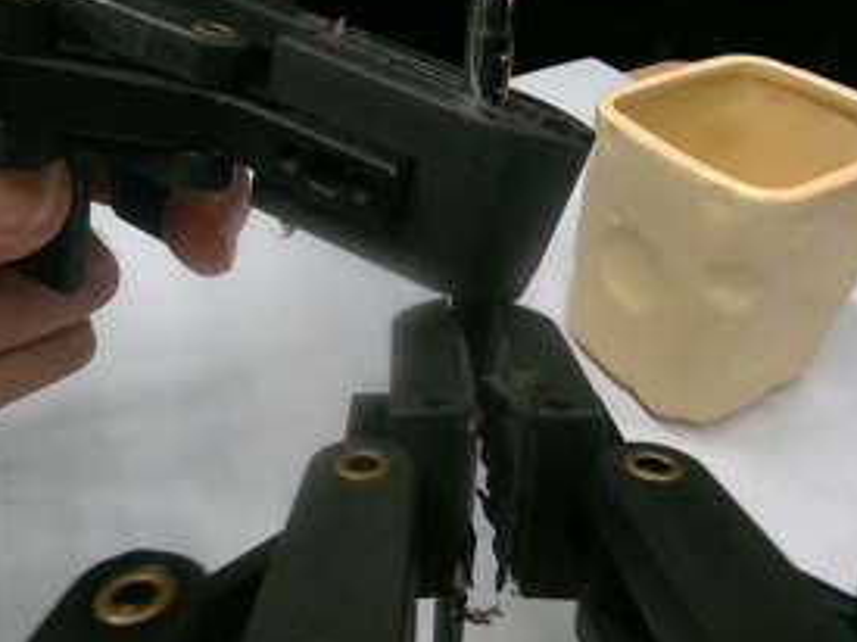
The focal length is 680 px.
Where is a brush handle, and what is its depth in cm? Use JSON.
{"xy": [493, 32], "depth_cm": 7.0}
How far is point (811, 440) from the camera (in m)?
0.261
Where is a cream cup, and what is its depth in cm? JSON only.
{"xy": [740, 238], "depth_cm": 19.9}
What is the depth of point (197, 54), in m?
0.091
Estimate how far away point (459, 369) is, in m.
0.087
